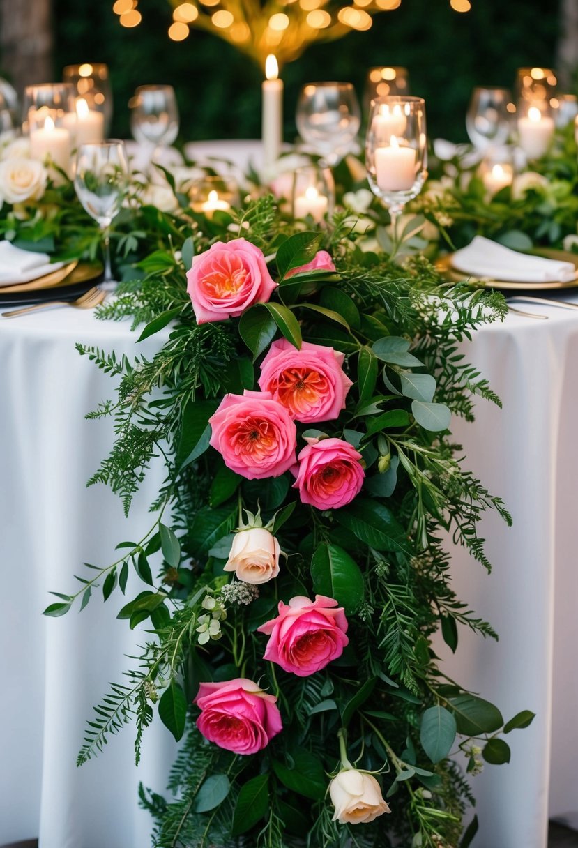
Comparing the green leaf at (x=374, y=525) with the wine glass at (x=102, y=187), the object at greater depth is the wine glass.
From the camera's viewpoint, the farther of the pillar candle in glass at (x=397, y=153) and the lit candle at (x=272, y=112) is the lit candle.
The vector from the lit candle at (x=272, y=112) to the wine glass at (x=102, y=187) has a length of 0.8 m.
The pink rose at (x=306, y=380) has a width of 0.1 m.
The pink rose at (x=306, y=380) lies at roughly 1.4 m from the camera.
